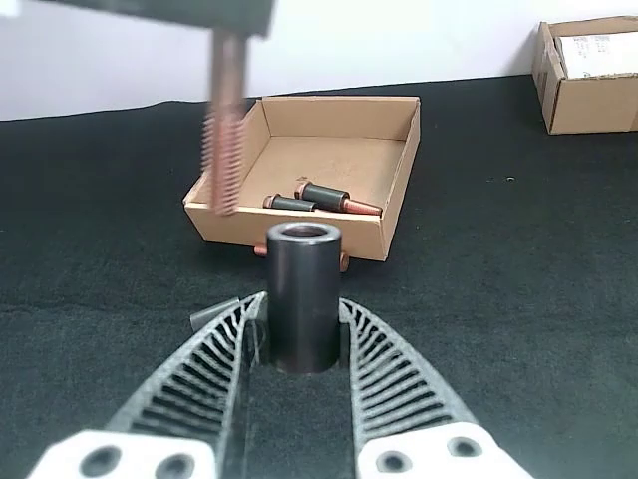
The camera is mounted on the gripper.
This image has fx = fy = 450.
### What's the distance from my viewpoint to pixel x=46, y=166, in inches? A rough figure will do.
Pixel x=46, y=166 sits 21 in from the camera.

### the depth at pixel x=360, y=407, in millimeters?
Relative to the camera, pixel x=360, y=407 sits at a depth of 91 mm.

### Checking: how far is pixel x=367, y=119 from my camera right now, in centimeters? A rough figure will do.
The camera sees pixel x=367, y=119 at a depth of 42 cm.

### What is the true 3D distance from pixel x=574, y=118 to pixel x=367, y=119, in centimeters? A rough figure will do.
The distance of pixel x=574, y=118 from pixel x=367, y=119 is about 17 cm.

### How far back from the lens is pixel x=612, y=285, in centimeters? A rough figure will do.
The distance from the camera to pixel x=612, y=285 is 27 cm.

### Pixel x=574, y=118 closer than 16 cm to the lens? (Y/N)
N

